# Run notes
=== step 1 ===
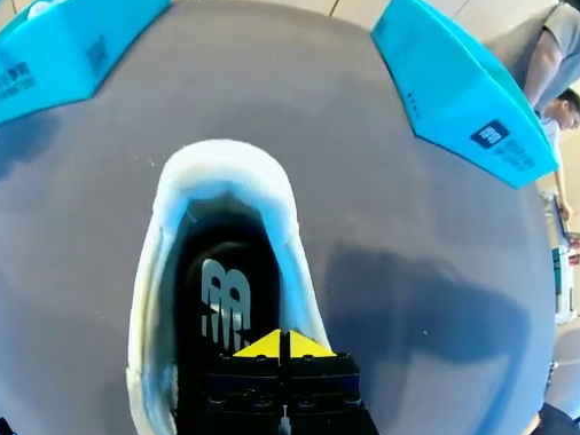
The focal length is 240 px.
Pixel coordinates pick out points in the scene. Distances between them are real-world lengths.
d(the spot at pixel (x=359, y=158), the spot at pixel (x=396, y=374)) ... 21.7 centimetres
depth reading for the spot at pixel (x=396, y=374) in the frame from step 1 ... 17.4 centimetres
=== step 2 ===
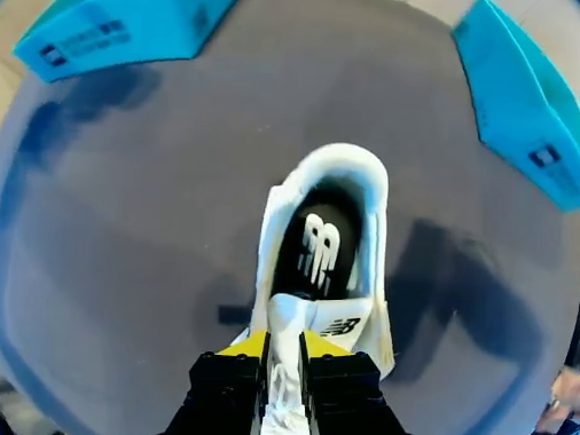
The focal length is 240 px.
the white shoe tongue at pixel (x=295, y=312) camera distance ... 11.5 centimetres
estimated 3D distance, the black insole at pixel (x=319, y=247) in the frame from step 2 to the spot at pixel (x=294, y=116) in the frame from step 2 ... 14.4 centimetres
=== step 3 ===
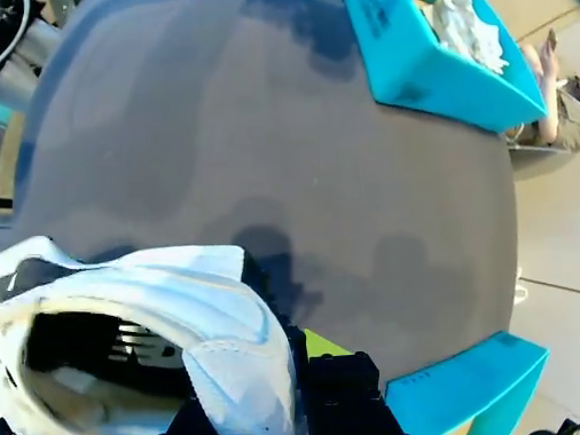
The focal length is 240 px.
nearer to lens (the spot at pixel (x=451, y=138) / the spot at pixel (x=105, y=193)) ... the spot at pixel (x=105, y=193)
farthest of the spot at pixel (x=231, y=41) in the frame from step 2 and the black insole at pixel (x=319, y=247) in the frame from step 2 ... the spot at pixel (x=231, y=41) in the frame from step 2
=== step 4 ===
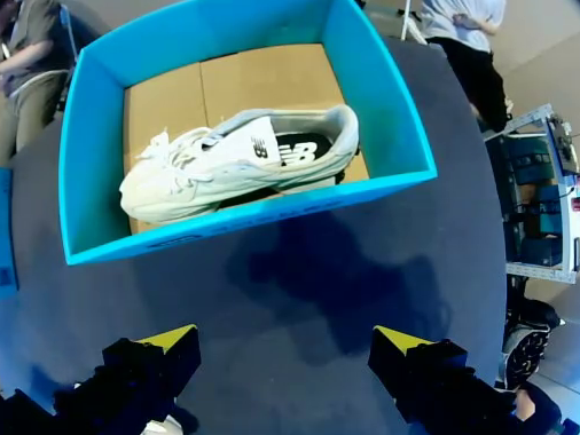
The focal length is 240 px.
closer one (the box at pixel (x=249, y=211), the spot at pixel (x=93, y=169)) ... the box at pixel (x=249, y=211)
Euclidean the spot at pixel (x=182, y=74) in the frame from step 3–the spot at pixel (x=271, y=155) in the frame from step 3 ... 17.7 centimetres
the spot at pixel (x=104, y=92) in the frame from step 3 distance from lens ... 25.1 centimetres
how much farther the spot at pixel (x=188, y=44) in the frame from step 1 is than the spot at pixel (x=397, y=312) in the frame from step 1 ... 4.9 centimetres
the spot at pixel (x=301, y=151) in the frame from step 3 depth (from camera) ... 27.8 centimetres
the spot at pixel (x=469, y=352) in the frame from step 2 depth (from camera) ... 22.0 centimetres
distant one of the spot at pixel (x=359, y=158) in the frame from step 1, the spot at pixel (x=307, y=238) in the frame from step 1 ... the spot at pixel (x=359, y=158) in the frame from step 1
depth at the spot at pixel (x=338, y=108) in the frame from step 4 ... 21.2 centimetres
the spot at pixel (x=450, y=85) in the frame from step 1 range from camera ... 21.1 centimetres
